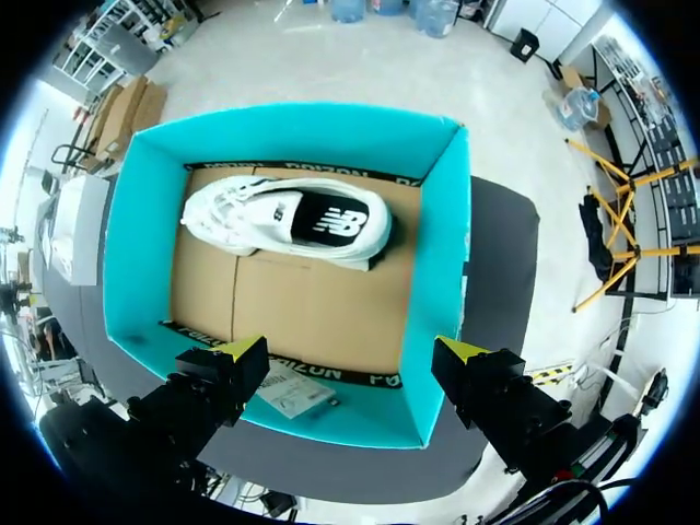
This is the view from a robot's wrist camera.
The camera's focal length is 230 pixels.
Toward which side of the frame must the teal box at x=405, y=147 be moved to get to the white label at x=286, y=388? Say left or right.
left
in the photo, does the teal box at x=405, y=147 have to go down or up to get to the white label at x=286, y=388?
down
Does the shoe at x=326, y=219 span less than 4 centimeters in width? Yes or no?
no
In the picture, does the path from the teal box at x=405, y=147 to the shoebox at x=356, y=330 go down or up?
down
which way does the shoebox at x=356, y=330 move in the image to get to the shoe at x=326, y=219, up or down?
up
